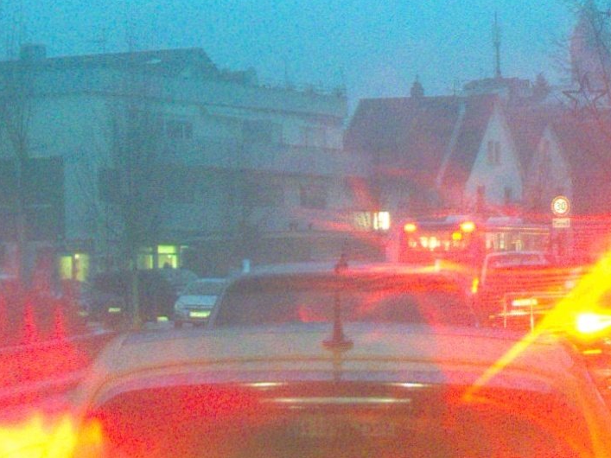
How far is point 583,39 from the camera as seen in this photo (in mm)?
36159

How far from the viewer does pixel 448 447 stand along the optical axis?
5.97 meters

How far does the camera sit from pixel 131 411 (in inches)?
245

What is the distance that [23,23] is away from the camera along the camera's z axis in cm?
4454

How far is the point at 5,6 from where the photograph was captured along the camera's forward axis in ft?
146

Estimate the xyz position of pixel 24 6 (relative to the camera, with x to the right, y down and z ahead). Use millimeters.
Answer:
(-4198, -3299, 44672)

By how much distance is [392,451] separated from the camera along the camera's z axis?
599 centimetres

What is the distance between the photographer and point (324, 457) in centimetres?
608

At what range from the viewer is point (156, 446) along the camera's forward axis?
6205 mm

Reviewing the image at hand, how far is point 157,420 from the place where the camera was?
5908mm

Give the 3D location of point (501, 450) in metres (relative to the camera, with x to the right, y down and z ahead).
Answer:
(0.39, 0.44, 5.86)
